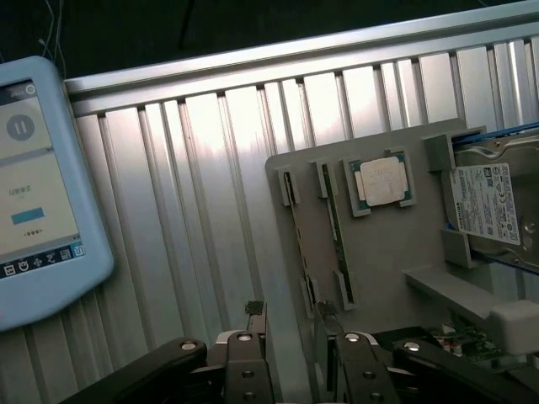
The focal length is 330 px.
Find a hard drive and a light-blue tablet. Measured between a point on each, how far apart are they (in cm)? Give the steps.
Hard drive: at (491, 193), depth: about 26.0 cm
Light-blue tablet: at (55, 248), depth: about 29.8 cm
Gap in the image plane: about 37.3 cm
Depth gap = 29.8 - 26.0 = 3.8 cm
Total distance = sqrt(gap in the image plane^2 + depth gap^2) = sqrt(37.3^2 + 3.8^2) = 37.5 cm
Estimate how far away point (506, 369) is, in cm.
34.4
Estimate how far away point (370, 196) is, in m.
0.319
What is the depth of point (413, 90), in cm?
33.7
